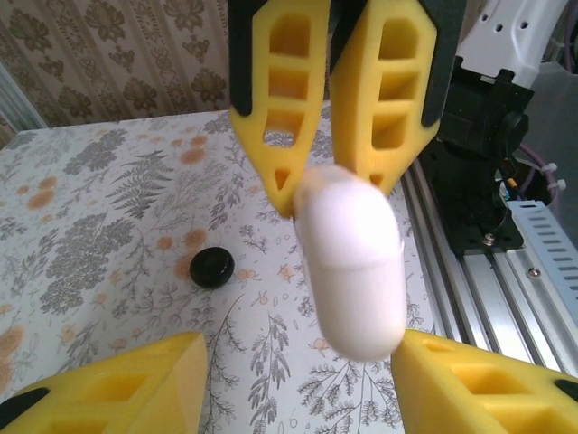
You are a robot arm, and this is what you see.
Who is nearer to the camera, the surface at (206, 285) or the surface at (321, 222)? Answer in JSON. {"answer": "surface at (321, 222)"}
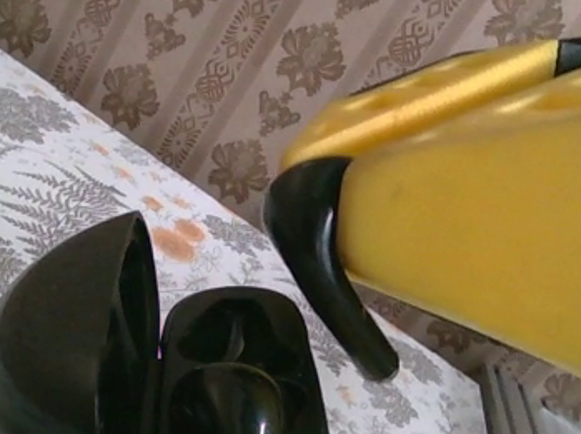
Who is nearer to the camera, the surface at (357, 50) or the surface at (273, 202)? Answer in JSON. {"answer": "surface at (273, 202)"}
